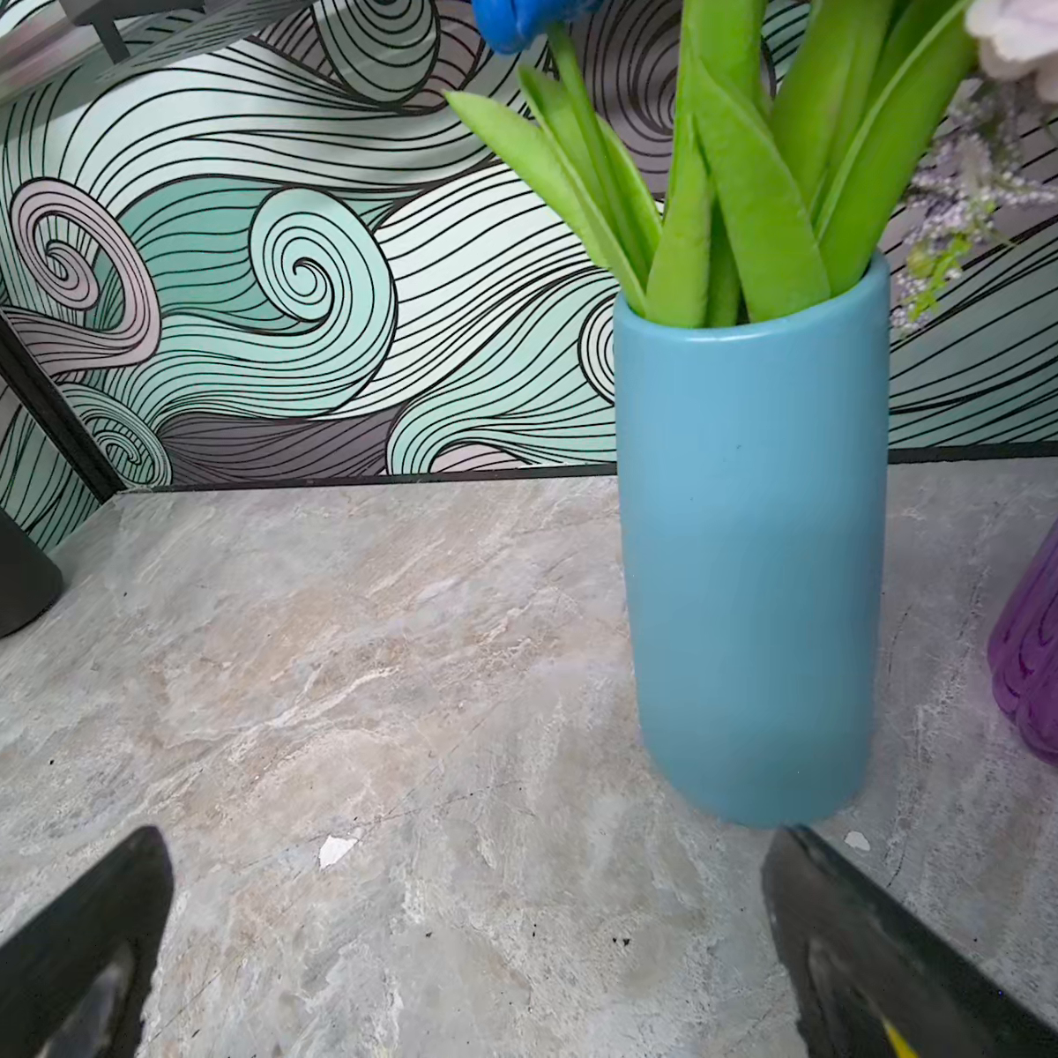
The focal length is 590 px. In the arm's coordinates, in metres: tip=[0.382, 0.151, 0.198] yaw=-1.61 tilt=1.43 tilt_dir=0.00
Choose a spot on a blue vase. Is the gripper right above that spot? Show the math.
Blue vase: pixel (753, 420)
Where the gripper would land: below the picture
Offset right in the picture ≈ 0.084 m
Offset up in the picture ≈ 0.102 m
Picture right, in the arm's axes = (cos(yaw), sin(yaw)) = (cos(-1.61), sin(-1.61)) = (-0.039, -0.999)
Picture up, in the arm's axes = (-sin(yaw), cos(yaw)) = (0.999, -0.039)
Move = offset right × picture right + offset up × picture up = 0.084 × (-0.039, -0.999) + 0.102 × (0.999, -0.039) = (0.099, -0.088) m
Target = tip + move = (0.382, 0.151) + (0.099, -0.088) = (0.481, 0.063) m
Length of the move = √(0.099² + (-0.088)²) = 0.132 m
Lined up (within 0.02 m)? 0.132 ≥ 0.02, so no
